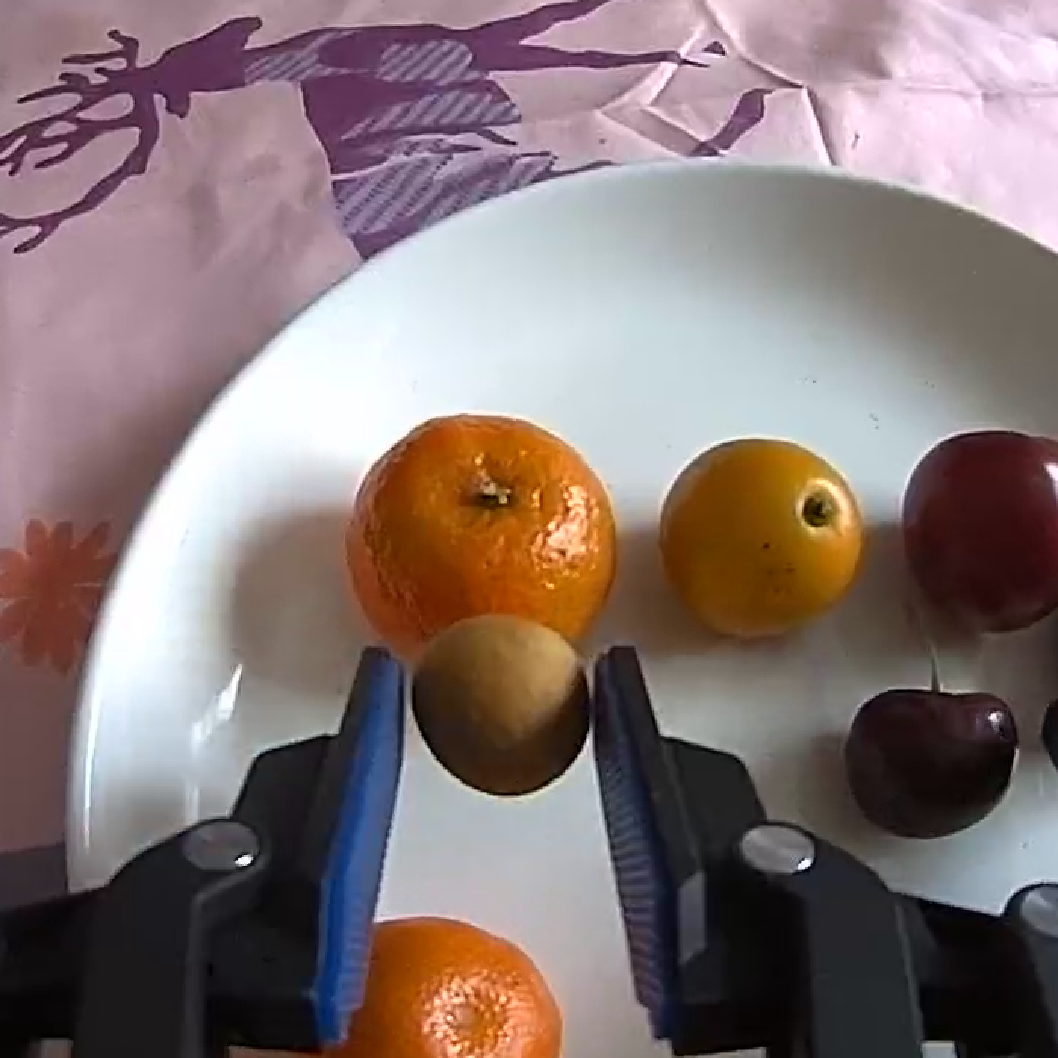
**left or right: which way must the yellow-orange fruit at (759, 535) shift to be centred horizontally in the frame?**
left

**would the white plate at (641, 259) travel farther from the camera or closer to it on its way to the small brown round fruit at (500, 707)?**
closer

**For a robot that picked up the yellow-orange fruit at (759, 535), which way would it carry it to reach the red plum, left or right in the frame?**
right

**Going by the photo, to move the mandarin to where the yellow-orange fruit at (759, 535) is, would you go right or left?**
right

**The small brown round fruit at (500, 707) doesn't move. Which way, right or left, does the red plum need to travel in the image to reach it?**
left

**Tell me if the red plum is up or down from the small brown round fruit at (500, 707) in this photo.**
up

